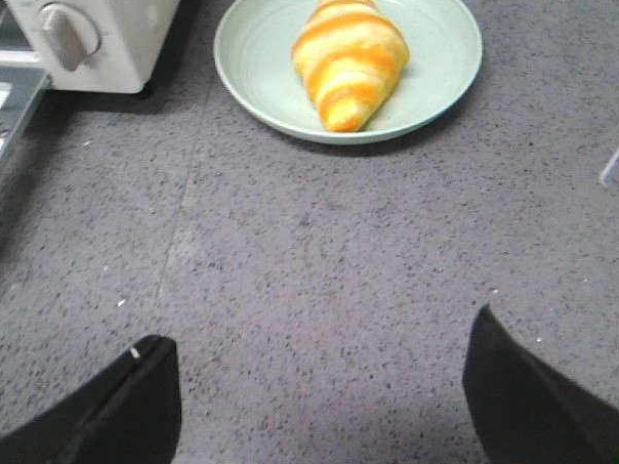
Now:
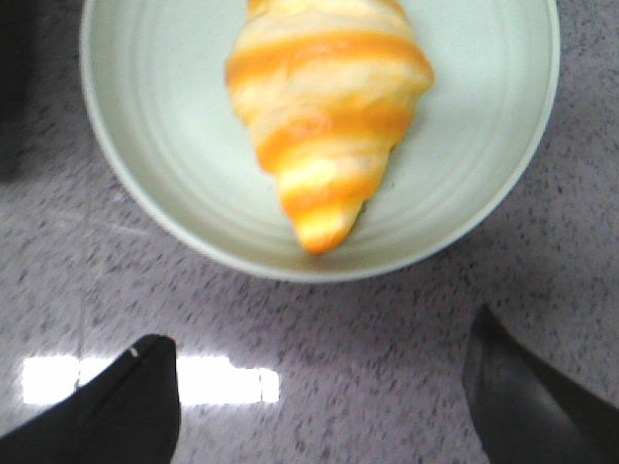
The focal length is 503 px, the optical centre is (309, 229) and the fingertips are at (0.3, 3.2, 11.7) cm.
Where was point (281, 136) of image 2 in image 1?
[321, 63]
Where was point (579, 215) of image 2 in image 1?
[511, 138]
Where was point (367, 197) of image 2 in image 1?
[371, 106]
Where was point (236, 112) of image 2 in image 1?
[296, 67]
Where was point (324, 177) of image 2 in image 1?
[345, 81]
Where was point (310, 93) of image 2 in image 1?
[339, 40]
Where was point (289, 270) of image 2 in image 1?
[322, 133]
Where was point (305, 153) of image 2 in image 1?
[335, 70]
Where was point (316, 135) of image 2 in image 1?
[342, 60]
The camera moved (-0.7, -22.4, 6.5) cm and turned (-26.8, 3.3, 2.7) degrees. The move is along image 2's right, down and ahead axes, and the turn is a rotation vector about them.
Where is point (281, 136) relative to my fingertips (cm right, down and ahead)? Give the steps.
Same point in image 1: (321, 63)
Lens distortion: small
Without the rotation = (321, 63) rotated by (26.8, -3.3, -2.7) degrees = (273, -275)
Disparity in y = -275 − 136 = -411 px
Pixels from centre = -275 − 229 = -504 px
Depth = (focal length × move down − pixels from centre × move ahead) / disparity = (503 × (-22.4) − (-504) × 6.5) / (-411) = (-11267.2 − (-3276)) / (-411) = -7991.2 / (-411) = 19.4 cm
Right of the camera = (x − centre x) × depth / focal length = (281 − 309) × 19.4 / 503 = -1.1 cm
Down from the camera = (y − centre y) × depth / focal length = (136 − 229) × 19.4 / 503 = -3.6 cm
Offset = (right, down, depth) − fingertips = (-1.1, -3.6, 19.4) − (0.3, 3.2, 11.7) = (-1.4, -6.8, 7.7) cm
Would the fingertips close on that exact spot? no
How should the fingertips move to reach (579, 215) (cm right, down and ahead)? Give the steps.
Same point in image 1: (511, 138)
Lens distortion: small
Without the rotation = (511, 138) rotated by (26.8, -3.3, -2.7) degrees = (509, -156)
Disparity in y = -156 − 215 = -371 px
Pixels from centre = -156 − 229 = -385 px
Depth = (focal length × move down − pixels from centre × move ahead) / disparity = (503 × (-22.4) − (-385) × 6.5) / (-371) = (-11267.2 − (-2502.5)) / (-371) = -8764.7 / (-371) = 23.6 cm
Right of the camera = (x − centre x) × depth / focal length = (579 − 309) × 23.6 / 503 = 12.7 cm
Down from the camera = (y − centre y) × depth / focal length = (215 − 229) × 23.6 / 503 = -0.7 cm
Offset = (right, down, depth) − fingertips = (12.7, -0.7, 23.6) − (0.3, 3.2, 11.7) = (12.4, -3.9, 11.9) cm
Would the fingertips close on that exact spot? no
